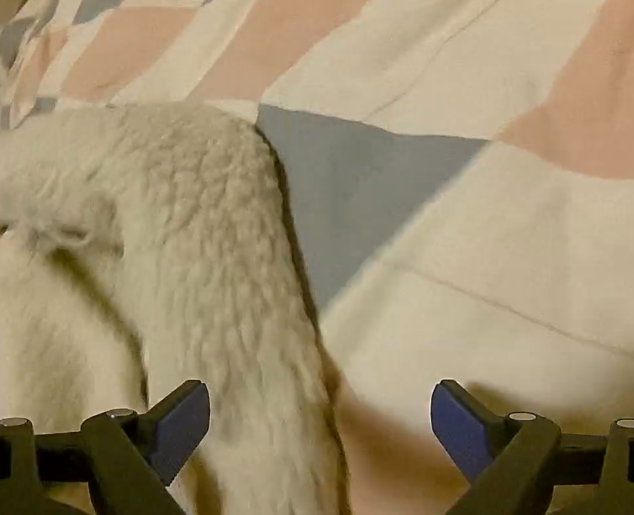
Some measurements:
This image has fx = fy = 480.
The spot at x=299, y=184 is at a depth of 22.3 cm.
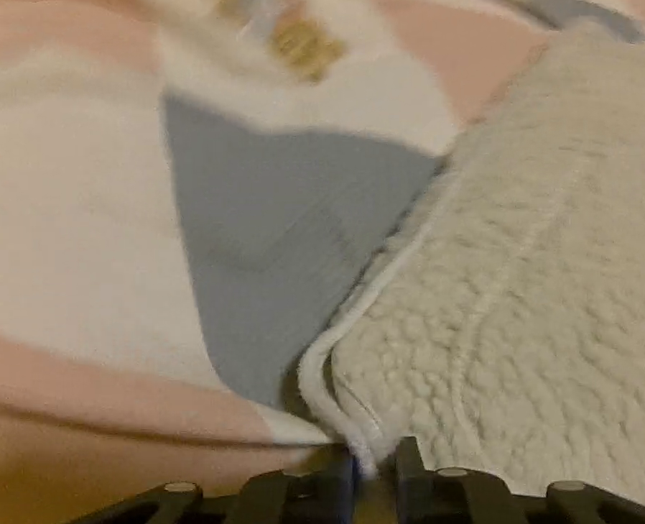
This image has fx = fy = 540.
The spot at x=351, y=57 is at a depth of 23.1 cm.
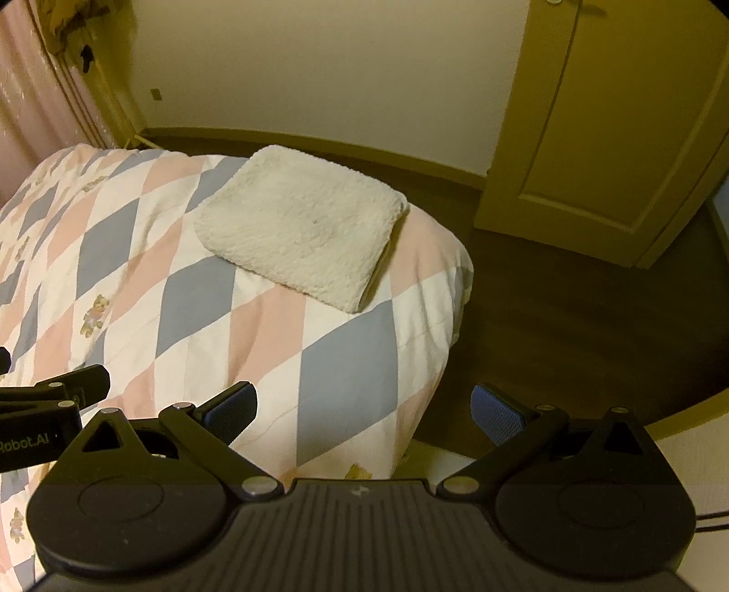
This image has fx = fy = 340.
The spot at x=406, y=119 is at a depth of 125.4 cm.
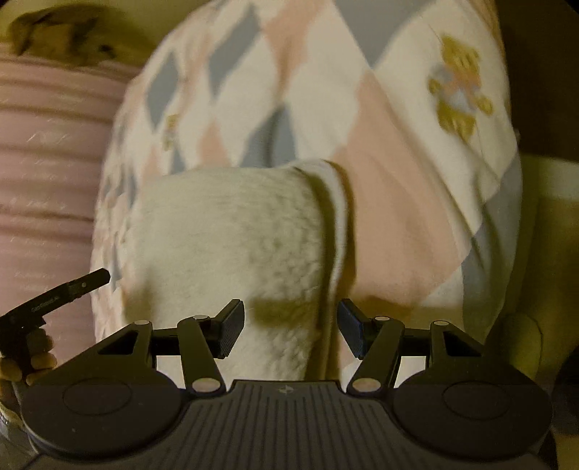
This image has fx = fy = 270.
The spot at x=454, y=55 is at a depth of 12.1 cm.
